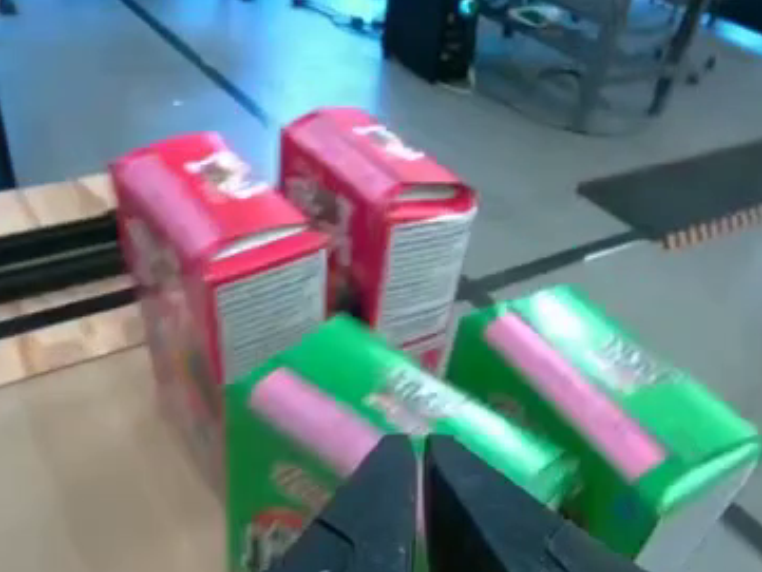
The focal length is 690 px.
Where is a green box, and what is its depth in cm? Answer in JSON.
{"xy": [338, 393], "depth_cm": 15.4}
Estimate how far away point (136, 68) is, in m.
3.25
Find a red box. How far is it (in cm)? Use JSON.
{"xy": [385, 199], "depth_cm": 22.7}
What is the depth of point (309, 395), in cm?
15.3
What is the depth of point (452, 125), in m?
3.05
